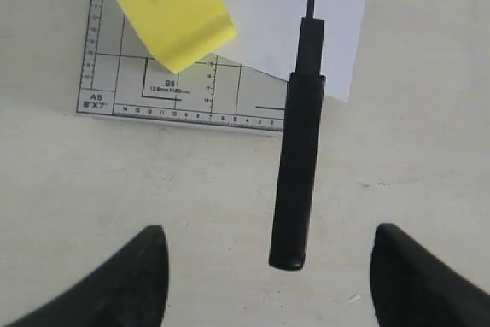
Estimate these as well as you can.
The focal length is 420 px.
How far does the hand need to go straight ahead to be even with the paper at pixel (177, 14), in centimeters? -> 19.7 centimeters
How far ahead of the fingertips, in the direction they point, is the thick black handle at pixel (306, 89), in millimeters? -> 115 millimeters
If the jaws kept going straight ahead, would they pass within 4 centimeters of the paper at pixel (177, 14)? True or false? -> false
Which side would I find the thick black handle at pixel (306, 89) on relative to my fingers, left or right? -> right
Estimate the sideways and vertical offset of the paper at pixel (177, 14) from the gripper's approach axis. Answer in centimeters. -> 6.1 centimeters left, 5.3 centimeters up
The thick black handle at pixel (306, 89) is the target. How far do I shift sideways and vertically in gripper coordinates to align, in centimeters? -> 2.0 centimeters right, 2.1 centimeters up
